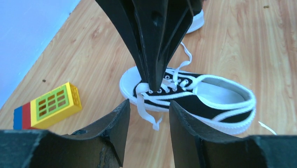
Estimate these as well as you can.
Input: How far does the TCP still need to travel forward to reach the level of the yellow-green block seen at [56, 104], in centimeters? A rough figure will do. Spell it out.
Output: Nine centimetres
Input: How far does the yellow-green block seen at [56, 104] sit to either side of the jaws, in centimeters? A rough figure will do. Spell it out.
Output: Left by twenty centimetres
